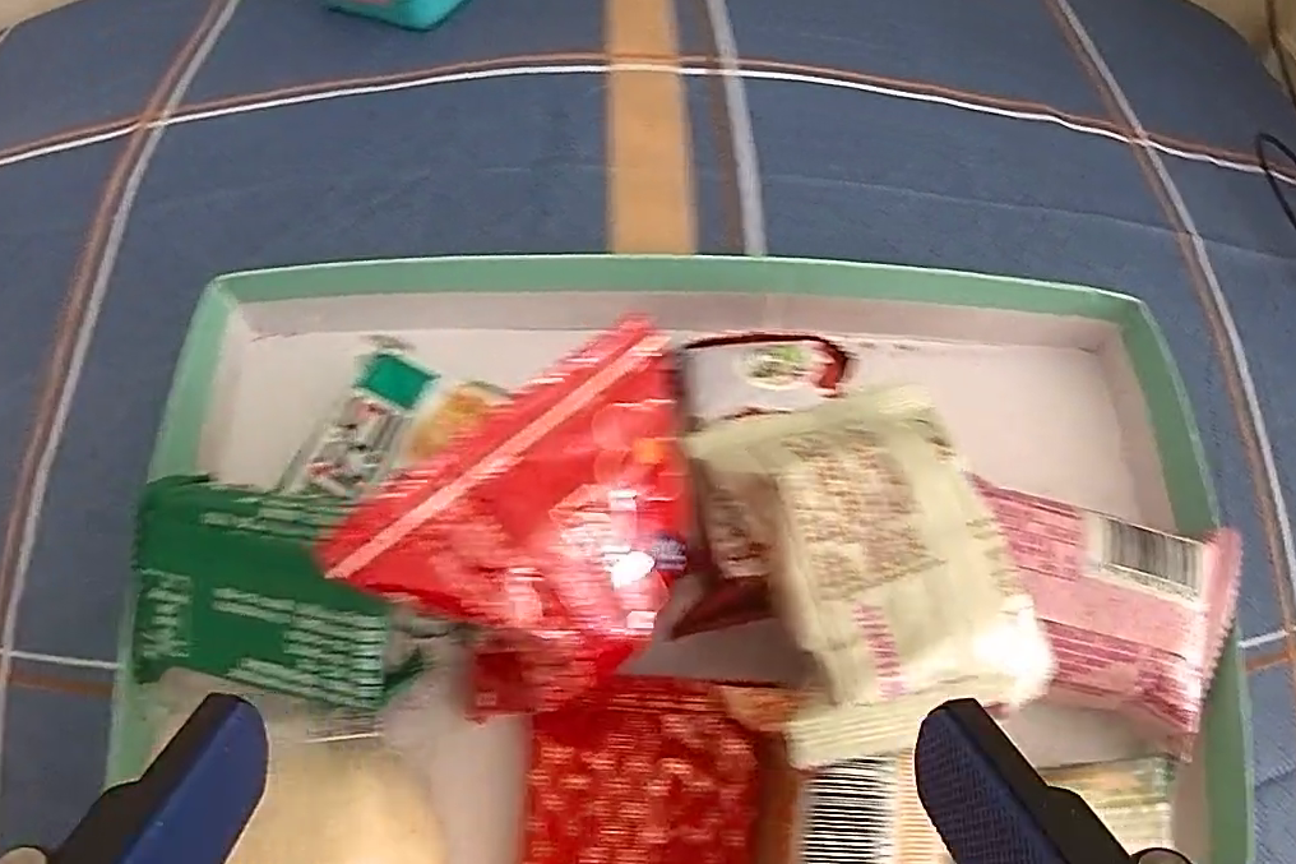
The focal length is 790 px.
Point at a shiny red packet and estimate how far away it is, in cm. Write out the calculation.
Location: (532, 514)
Opposite edges: (475, 425), (636, 651)
Apparent size = sqrt((636 - 475)^2 + (651 - 425)^2) = 277 px
Physical size ≈ 5.2 cm
Depth = focal length * physical size / apparent size = 790 * 5.2 / 277 = 14.8 cm
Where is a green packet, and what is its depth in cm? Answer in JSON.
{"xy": [251, 591], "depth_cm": 15.4}
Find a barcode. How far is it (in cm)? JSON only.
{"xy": [1153, 554], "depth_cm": 15.8}
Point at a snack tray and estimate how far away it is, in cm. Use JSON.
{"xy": [1193, 452], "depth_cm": 18.1}
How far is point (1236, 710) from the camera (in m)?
0.152
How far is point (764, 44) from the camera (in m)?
0.281
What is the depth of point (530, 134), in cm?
26.2
